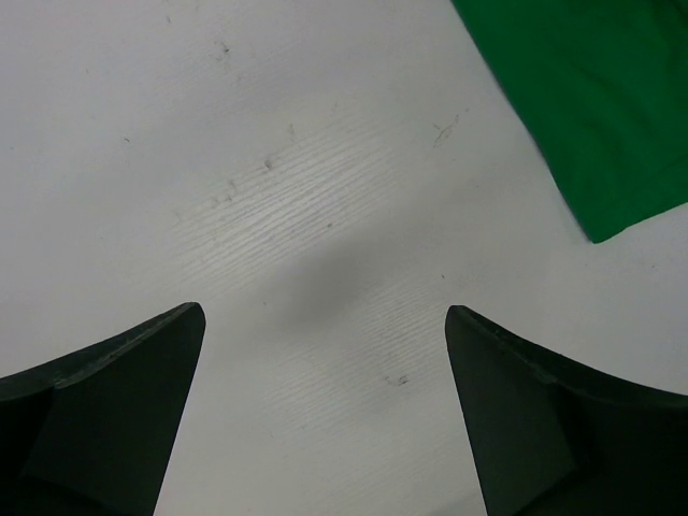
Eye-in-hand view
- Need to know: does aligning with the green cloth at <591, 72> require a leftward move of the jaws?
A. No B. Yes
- A. No
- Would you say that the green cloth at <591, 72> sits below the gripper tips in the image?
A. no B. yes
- A. no
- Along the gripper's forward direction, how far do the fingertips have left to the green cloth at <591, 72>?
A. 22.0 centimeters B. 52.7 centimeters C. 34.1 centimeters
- A. 22.0 centimeters
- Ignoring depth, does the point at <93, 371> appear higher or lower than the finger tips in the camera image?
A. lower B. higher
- A. lower
